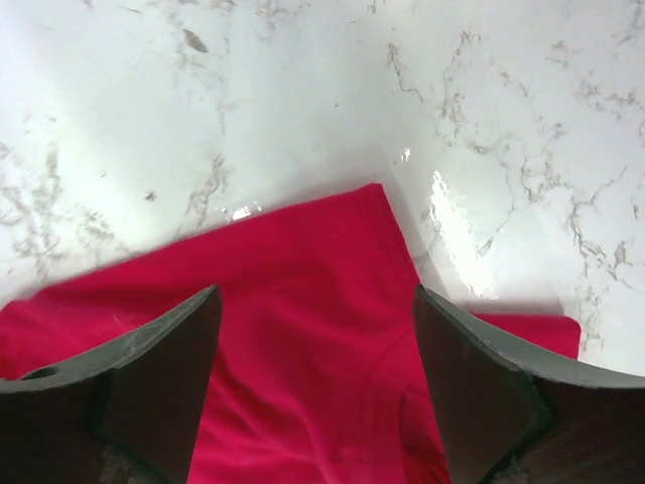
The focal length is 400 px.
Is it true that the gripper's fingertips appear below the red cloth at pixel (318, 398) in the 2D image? no
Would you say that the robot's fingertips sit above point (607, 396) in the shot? yes
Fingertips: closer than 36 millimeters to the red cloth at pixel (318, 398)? no
